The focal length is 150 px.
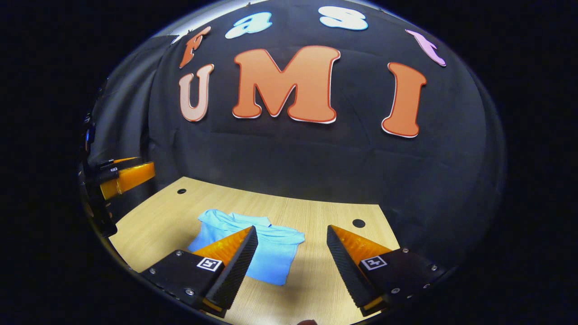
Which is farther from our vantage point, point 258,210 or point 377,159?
point 258,210

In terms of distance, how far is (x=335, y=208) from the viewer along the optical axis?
53.3cm

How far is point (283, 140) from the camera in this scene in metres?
0.467

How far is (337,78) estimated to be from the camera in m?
0.334

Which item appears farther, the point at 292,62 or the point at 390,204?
the point at 390,204

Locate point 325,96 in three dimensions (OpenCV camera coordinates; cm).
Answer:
(10.3, -22.9, 36.9)

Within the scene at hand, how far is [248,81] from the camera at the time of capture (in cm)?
38.7

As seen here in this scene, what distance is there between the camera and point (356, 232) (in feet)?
1.306

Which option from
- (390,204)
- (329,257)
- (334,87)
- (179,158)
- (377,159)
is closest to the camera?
(329,257)

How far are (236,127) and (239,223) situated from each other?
0.377 meters

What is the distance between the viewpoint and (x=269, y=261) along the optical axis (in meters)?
0.292

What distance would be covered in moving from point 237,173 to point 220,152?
12.4cm

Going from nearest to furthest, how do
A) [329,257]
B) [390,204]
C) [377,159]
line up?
[329,257] → [377,159] → [390,204]

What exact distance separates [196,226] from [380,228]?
64.4cm

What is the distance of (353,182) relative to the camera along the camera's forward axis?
19.28 inches

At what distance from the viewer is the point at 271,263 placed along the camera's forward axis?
28.6cm

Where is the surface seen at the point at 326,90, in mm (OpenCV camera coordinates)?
(105, -251, 359)

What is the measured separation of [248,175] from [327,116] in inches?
15.68

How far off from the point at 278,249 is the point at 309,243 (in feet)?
0.309

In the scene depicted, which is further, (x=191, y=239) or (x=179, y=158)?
(x=179, y=158)

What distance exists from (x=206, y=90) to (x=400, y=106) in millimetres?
698

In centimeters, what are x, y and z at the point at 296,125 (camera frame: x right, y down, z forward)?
(2.1, -14.4, 43.2)

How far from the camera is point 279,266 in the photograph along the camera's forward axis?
0.278 metres
